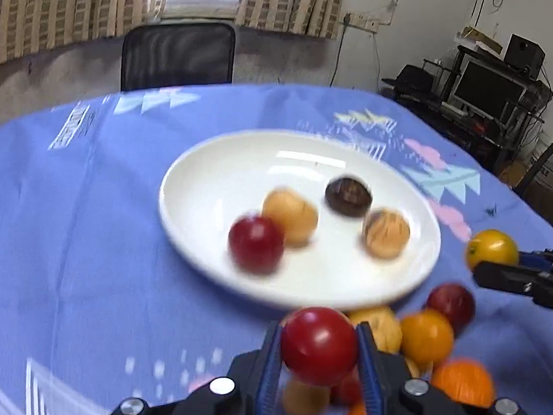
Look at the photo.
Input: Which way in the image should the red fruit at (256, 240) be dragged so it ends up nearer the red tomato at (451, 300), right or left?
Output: Right
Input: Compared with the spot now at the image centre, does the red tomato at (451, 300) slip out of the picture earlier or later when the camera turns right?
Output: Later
